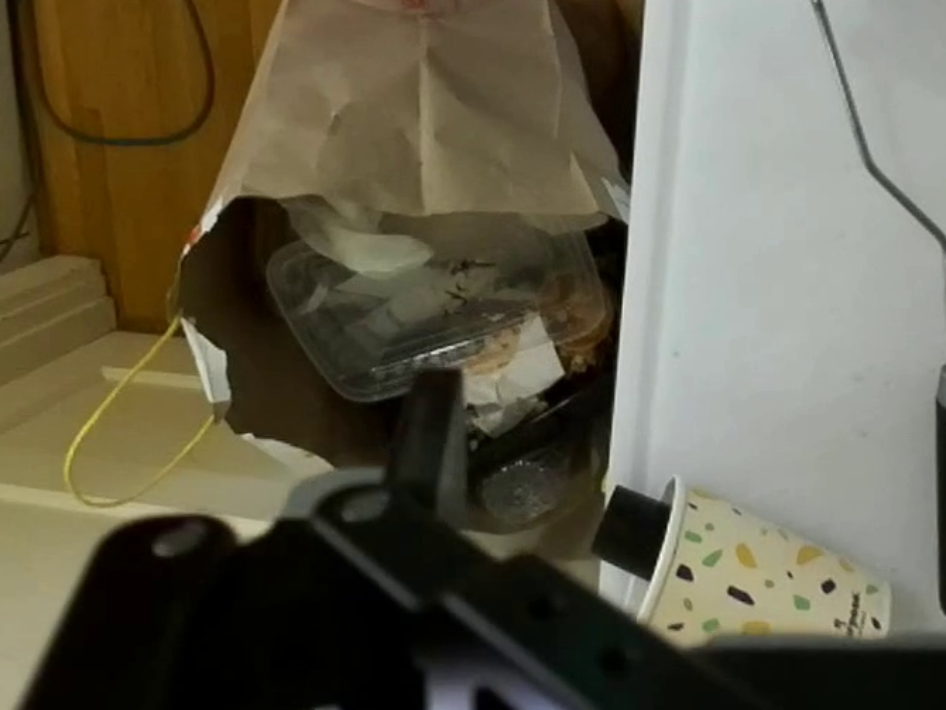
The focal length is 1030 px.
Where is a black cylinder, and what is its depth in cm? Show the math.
Location: (631, 531)
Endpoints: (619, 568), (644, 495)
Size in pixels = √((644 − 619)² + (568 − 495)²) = 77 px
Physical size ≈ 3.7 cm
Depth = focal length × physical size ÷ size in pixels = 1030 × 3.7 ÷ 77 = 49.5 cm
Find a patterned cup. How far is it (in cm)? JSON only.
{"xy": [777, 566], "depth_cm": 50.3}
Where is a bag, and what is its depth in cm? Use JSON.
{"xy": [422, 112], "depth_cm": 69.1}
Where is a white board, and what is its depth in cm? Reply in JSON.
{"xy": [761, 213], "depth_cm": 47.9}
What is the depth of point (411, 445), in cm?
13.2
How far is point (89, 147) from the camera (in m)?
1.647
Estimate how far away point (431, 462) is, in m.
0.128
